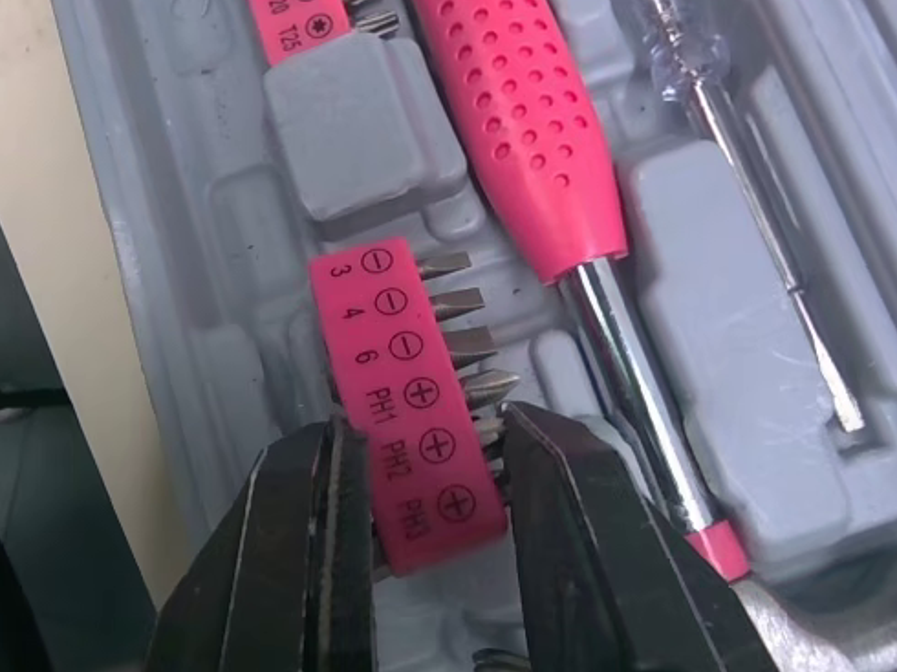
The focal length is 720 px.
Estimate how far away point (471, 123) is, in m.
0.120
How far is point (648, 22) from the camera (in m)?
0.126
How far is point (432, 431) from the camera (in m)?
0.097
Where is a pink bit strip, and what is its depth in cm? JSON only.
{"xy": [407, 381], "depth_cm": 9.9}
